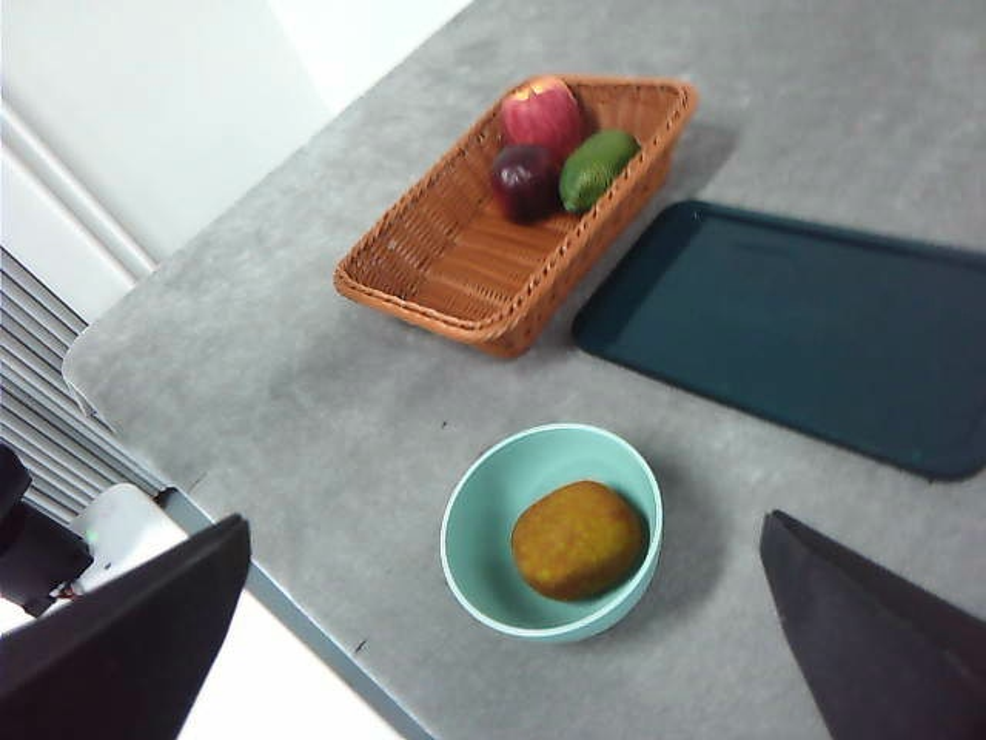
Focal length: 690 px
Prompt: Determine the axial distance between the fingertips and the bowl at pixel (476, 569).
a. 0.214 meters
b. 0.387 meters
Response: a

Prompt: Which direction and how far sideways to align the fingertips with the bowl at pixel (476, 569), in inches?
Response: left by 0.6 inches

